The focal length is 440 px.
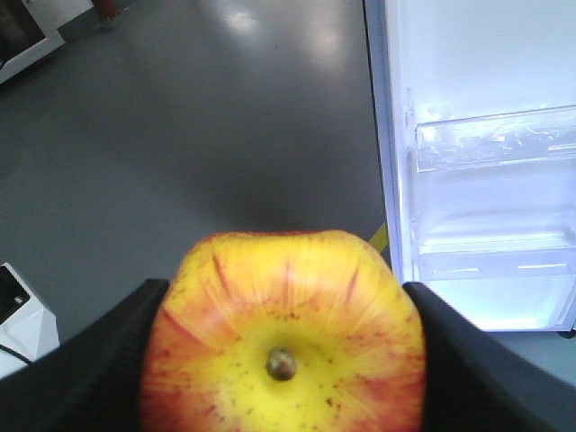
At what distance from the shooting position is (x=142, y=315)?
94mm

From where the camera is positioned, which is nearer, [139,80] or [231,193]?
[231,193]

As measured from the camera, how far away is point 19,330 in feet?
1.98

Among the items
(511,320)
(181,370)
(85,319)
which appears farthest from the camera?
(85,319)

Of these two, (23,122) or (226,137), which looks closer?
(226,137)

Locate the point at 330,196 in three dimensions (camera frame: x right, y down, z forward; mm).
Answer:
(155, -15, 1594)

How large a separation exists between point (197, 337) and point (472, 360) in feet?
0.17

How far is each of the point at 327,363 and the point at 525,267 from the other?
2.657ft

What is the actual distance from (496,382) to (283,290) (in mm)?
42

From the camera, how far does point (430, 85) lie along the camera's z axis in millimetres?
596

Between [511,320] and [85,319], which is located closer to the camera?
[511,320]

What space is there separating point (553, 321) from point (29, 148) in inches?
94.76

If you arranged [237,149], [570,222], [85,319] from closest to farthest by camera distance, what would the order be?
1. [570,222]
2. [85,319]
3. [237,149]

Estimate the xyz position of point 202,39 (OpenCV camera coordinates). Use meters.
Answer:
(-0.522, -0.998, 2.749)

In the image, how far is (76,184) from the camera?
2.00m

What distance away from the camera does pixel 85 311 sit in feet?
4.90

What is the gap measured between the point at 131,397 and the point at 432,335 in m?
0.06

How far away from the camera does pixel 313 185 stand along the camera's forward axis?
1650 millimetres

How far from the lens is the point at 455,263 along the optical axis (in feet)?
2.65

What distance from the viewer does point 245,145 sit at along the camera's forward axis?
1917 millimetres

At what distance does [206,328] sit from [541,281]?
993mm

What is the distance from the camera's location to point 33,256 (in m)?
1.75

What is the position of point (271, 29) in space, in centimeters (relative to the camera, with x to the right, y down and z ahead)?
(-9.6, -101.3, 262.7)
